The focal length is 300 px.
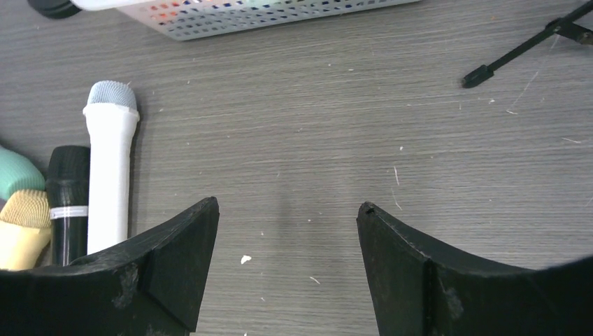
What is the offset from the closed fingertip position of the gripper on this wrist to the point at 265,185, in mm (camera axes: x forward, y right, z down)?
(135, -23, -5)

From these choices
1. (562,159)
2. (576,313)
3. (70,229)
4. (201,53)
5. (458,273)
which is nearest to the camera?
(576,313)

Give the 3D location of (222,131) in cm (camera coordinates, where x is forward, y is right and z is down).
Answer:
(30.6, -7.1, -4.0)

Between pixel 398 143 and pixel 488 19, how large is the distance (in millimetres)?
144

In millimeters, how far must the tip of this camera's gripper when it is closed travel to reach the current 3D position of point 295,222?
125

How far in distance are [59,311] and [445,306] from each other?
0.075 meters

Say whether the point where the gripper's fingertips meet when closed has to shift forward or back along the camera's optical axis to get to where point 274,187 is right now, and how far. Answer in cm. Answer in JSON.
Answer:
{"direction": "forward", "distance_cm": 13.3}

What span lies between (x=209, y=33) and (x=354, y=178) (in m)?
0.214

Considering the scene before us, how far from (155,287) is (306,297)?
0.194m

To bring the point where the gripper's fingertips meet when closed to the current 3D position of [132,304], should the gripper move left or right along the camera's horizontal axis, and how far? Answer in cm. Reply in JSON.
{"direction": "left", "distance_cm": 3.5}

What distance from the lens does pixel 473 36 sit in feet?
0.901

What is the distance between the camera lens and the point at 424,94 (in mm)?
273

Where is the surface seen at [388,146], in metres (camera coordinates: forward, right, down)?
(0.269, 0.085, -0.022)

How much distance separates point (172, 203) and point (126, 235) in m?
0.052

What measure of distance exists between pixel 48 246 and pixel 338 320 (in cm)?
30.5

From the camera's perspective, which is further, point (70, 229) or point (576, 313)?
point (70, 229)

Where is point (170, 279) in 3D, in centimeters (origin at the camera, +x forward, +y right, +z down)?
(9.4, -3.8, 3.4)

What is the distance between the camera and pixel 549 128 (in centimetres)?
24.6

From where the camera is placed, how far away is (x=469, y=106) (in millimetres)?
262

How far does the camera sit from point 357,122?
0.280 m

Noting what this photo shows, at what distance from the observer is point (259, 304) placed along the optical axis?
262mm

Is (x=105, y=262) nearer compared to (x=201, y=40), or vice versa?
(x=105, y=262)

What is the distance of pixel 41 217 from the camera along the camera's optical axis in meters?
0.290

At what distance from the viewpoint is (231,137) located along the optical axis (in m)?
0.302

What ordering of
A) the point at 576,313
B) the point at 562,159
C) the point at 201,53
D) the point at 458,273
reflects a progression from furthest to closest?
the point at 201,53 → the point at 562,159 → the point at 458,273 → the point at 576,313

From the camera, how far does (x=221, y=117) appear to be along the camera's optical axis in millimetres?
310

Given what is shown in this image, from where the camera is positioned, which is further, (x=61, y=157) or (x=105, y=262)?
(x=61, y=157)
